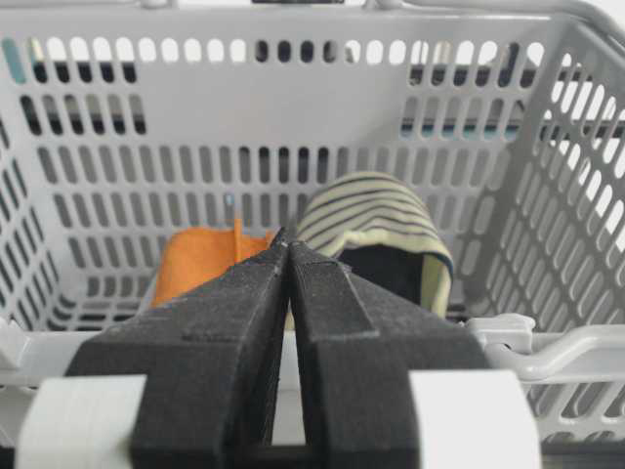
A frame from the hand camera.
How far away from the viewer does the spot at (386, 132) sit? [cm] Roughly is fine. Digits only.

46

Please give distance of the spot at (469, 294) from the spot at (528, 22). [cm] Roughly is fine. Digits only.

25

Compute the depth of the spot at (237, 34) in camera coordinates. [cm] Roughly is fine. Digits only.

40

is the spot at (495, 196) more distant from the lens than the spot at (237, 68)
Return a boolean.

True

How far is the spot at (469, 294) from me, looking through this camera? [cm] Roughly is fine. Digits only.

56

